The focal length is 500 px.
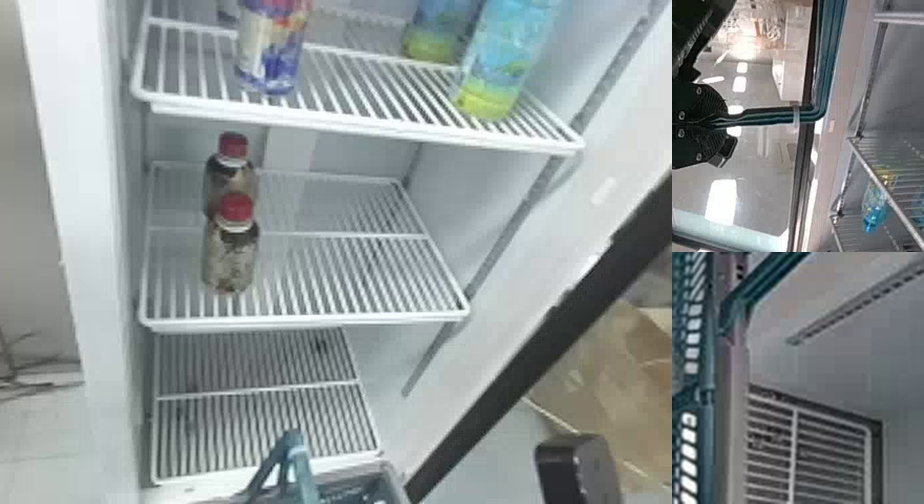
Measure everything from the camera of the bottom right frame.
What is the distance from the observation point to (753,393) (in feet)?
2.67

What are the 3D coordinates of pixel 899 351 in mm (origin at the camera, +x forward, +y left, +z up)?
(669, -130, 34)

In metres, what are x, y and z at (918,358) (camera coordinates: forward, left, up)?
(0.691, -0.158, 0.026)

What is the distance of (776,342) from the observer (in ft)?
2.13

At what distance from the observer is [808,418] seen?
2.864 ft

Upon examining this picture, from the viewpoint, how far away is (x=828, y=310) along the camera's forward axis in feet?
1.85

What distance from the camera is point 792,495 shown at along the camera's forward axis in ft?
2.64

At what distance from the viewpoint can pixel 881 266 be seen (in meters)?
0.48

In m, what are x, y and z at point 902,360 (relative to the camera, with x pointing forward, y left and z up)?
(0.697, -0.139, 0.023)

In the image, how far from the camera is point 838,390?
81.6 cm

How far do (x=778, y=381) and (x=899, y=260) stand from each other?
13.91 inches

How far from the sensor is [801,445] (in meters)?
0.85

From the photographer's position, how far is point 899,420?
92.3 centimetres
